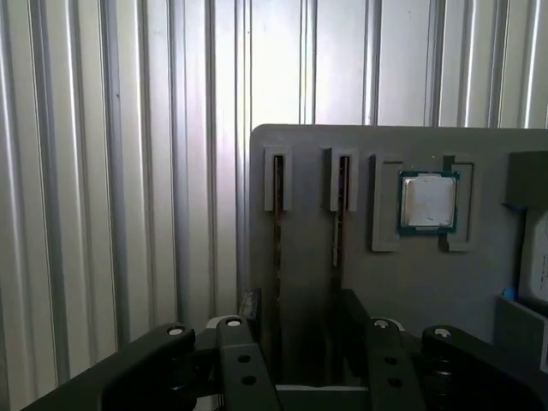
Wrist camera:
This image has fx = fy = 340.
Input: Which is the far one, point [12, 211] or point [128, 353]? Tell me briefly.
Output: From the camera's viewpoint, the farther of point [12, 211] and point [128, 353] is point [12, 211].
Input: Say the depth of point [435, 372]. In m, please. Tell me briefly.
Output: The camera is separated from point [435, 372] by 0.102 meters.
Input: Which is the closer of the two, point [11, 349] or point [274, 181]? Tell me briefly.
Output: Of point [11, 349] and point [274, 181], nearest the camera position is point [274, 181].
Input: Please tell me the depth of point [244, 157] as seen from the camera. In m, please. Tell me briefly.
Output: Along the camera's viewing axis, point [244, 157] is 0.207 meters out.
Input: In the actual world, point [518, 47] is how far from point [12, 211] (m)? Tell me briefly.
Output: Measured point to point, point [518, 47] and point [12, 211] are 0.328 meters apart.
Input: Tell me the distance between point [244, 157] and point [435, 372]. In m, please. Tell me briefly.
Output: The distance of point [244, 157] from point [435, 372] is about 0.149 meters.
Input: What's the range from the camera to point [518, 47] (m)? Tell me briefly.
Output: Relative to the camera, point [518, 47] sits at a depth of 0.206 meters.
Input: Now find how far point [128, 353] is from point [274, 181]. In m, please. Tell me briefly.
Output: distance from point [274, 181] to point [128, 353] is roughly 0.114 meters
